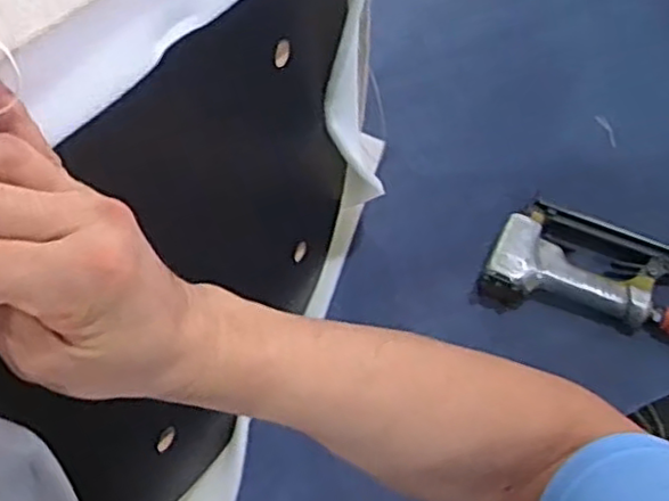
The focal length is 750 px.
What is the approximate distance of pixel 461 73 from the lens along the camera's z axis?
983mm

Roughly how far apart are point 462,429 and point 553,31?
0.74 m

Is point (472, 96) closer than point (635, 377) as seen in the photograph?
No

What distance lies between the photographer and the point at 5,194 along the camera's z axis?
11.45 inches

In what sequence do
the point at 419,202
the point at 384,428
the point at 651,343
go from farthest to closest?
the point at 419,202 > the point at 651,343 > the point at 384,428

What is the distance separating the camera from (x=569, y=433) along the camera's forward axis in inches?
15.82

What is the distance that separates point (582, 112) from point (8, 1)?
2.434 feet

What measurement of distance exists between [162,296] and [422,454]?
16.3 centimetres

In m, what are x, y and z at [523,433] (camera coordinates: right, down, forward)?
(0.102, 0.099, 0.397)

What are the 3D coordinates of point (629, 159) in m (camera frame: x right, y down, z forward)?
(0.362, -0.111, 0.896)

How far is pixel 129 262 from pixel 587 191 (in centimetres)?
74.9

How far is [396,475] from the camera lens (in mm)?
415

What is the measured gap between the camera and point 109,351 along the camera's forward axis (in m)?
0.31

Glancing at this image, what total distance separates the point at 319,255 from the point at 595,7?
549mm

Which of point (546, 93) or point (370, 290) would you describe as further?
point (546, 93)

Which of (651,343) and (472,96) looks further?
(472,96)

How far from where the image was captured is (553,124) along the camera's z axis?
0.93 m

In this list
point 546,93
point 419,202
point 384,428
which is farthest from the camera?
point 546,93

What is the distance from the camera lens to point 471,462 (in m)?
0.40

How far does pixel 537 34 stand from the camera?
0.97m

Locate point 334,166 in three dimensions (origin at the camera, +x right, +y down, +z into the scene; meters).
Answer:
(0.000, -0.080, 0.714)

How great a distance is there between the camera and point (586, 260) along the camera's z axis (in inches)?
31.65

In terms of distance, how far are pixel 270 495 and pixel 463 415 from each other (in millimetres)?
374
